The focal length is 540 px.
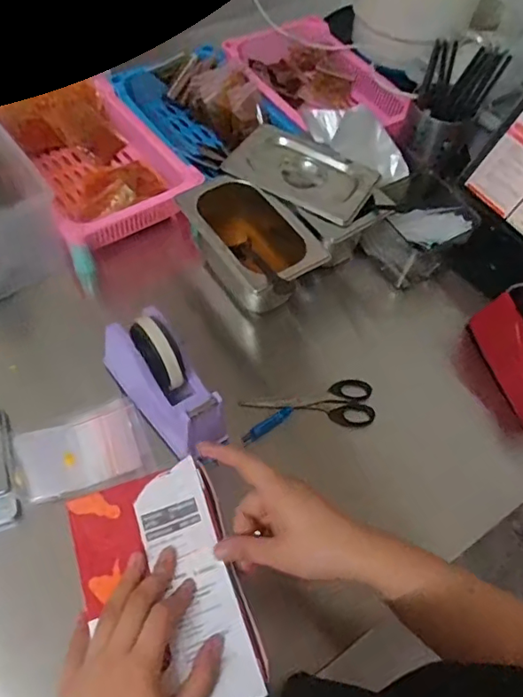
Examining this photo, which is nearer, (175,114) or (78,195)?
(78,195)

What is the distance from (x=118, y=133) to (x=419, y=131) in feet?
1.455

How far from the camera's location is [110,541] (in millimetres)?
423

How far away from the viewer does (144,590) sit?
394mm

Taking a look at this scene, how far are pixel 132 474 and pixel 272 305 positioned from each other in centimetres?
25.8

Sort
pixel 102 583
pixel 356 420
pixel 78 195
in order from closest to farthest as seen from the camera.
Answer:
pixel 102 583
pixel 356 420
pixel 78 195

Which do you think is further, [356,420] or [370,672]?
[356,420]

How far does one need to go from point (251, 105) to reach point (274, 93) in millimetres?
39

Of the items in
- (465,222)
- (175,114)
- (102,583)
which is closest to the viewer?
(102,583)

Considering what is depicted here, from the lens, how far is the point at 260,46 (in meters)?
0.908

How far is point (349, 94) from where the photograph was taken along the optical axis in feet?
2.973

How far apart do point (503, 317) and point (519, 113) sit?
260 millimetres

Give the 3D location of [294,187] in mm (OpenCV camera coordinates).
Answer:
(41, -198, 669)

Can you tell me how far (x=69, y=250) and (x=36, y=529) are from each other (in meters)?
0.329

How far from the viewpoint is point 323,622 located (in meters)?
0.622

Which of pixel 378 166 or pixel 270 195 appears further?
pixel 378 166

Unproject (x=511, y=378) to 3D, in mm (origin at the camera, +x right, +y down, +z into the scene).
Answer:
(298, 35, 645)

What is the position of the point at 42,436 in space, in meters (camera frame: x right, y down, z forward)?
(-0.228, 0.092, 0.567)

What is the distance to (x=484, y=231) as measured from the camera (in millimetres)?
752

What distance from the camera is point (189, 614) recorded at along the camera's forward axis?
40.3 centimetres

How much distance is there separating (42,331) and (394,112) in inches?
24.03

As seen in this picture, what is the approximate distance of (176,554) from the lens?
1.398 feet

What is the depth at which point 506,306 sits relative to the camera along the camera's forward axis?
2.071 ft
